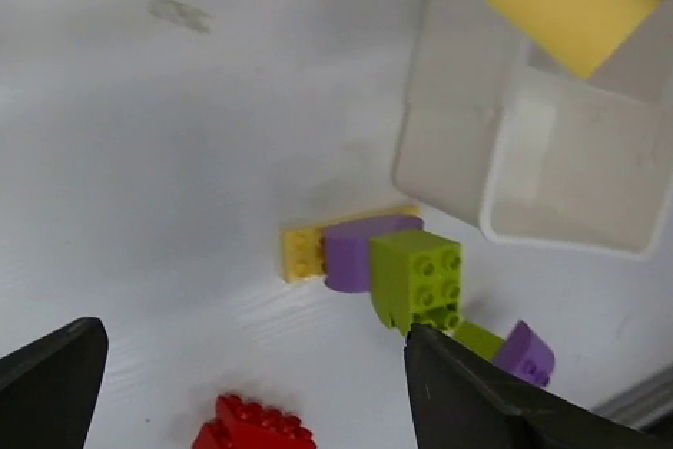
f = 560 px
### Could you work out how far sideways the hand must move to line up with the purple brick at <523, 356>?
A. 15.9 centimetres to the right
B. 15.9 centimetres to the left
A

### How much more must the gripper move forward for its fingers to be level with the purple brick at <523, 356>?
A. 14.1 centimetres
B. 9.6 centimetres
B

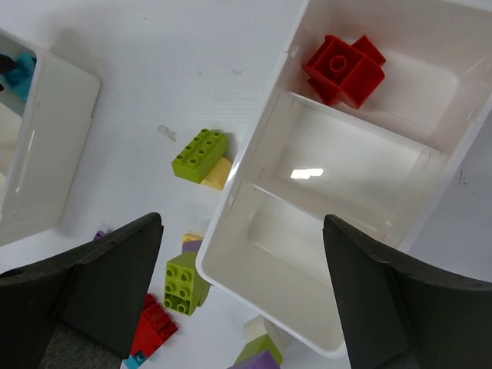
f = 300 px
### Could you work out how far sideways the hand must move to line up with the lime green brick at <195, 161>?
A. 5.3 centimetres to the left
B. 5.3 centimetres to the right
A

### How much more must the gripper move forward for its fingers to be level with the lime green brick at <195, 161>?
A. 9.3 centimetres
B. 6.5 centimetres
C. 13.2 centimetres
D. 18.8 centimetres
C

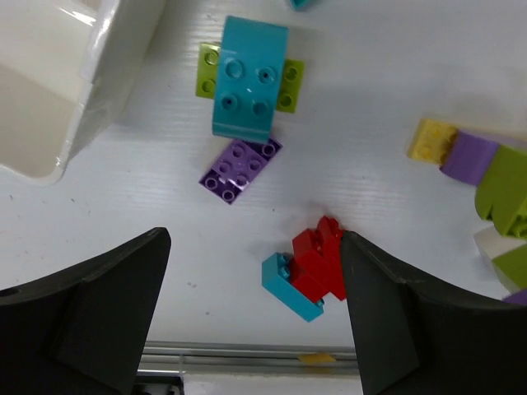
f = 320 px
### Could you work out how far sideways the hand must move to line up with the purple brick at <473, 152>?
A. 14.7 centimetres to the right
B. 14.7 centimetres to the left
A

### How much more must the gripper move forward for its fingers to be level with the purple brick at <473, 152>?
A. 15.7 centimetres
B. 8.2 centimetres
B

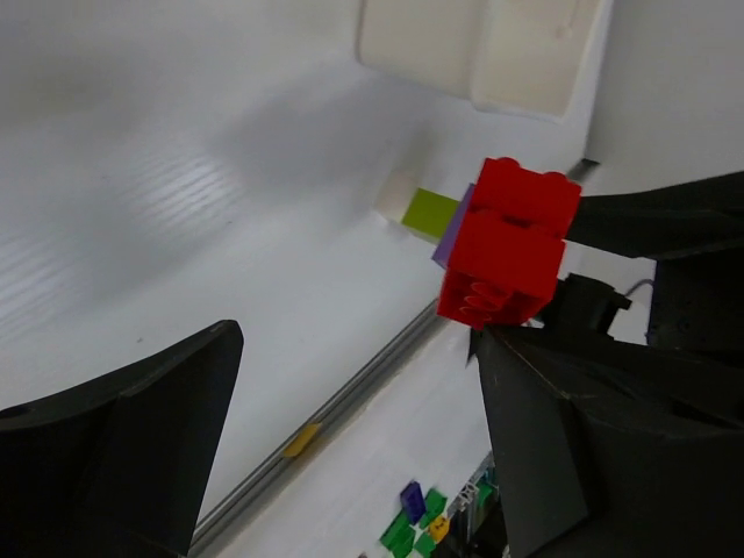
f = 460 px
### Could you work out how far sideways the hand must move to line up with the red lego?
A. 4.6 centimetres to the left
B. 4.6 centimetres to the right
B

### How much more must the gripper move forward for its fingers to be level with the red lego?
1.2 centimetres

